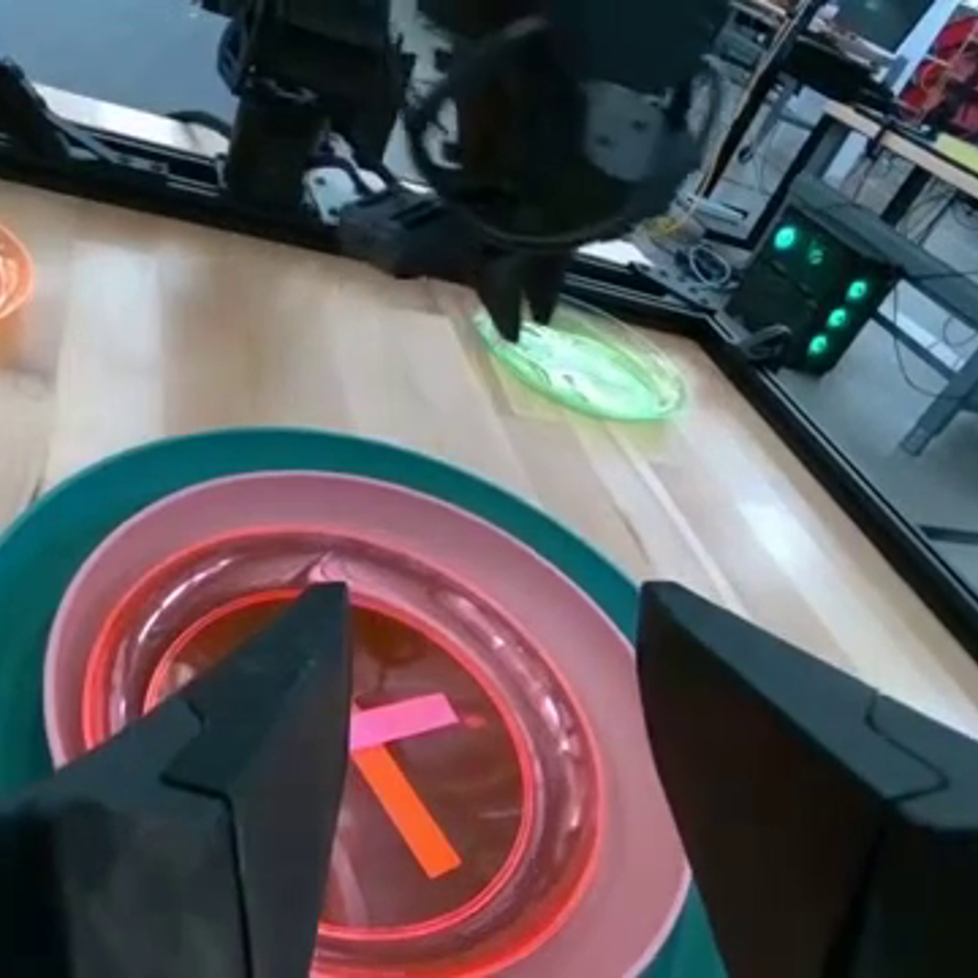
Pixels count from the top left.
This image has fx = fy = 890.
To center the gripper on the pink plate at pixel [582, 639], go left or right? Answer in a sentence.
For alignment with the pink plate at pixel [582, 639], the direction of travel is right.

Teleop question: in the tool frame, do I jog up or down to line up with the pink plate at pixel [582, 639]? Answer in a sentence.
To aim directly at the pink plate at pixel [582, 639], the end effector must shift, in its own frame, down.

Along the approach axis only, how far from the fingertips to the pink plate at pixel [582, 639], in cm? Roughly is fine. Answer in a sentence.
The forward offset of the pink plate at pixel [582, 639] from the gripper's fingertips along the approach axis is 18 cm.

